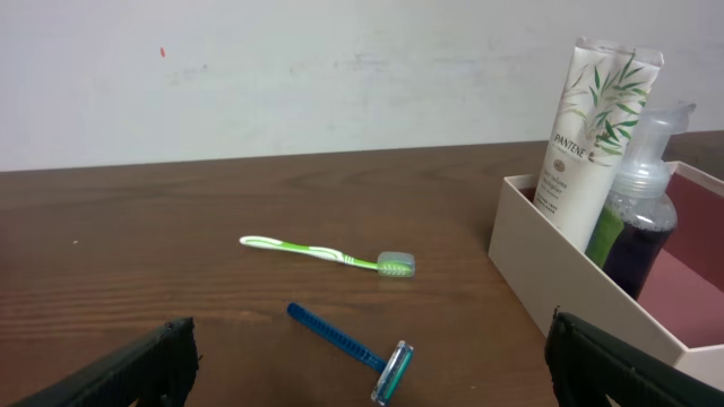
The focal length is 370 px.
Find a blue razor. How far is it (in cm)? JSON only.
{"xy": [390, 369], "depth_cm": 25.8}
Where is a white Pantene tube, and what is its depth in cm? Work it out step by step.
Position in the image: (614, 69)
Edge pixels: (550, 220), (622, 47)
Size in pixels = √((622 - 550)² + (220 - 47)²) = 187 px
True size ≈ 12.6 cm
Distance = focal length × true size / size in pixels = 370 × 12.6 / 187 = 24.9 cm
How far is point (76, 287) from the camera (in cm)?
34.6
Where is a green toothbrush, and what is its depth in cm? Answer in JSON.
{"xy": [396, 263], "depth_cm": 35.5}
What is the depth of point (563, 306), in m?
0.265
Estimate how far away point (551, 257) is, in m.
0.275
